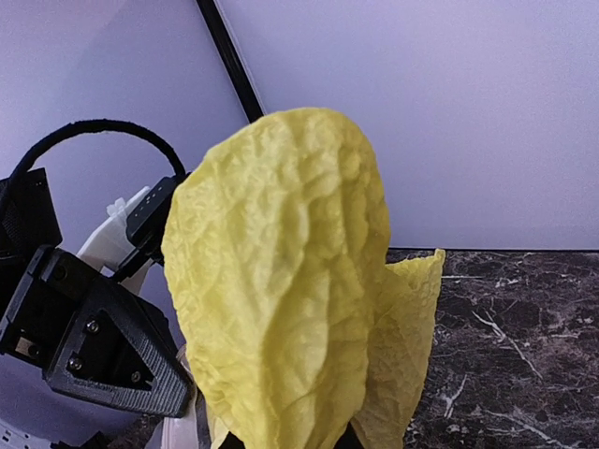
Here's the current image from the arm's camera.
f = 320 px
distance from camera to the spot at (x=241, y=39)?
700 millimetres
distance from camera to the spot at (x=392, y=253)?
698 millimetres
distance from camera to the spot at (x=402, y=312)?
87 millimetres
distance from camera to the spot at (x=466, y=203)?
574 millimetres
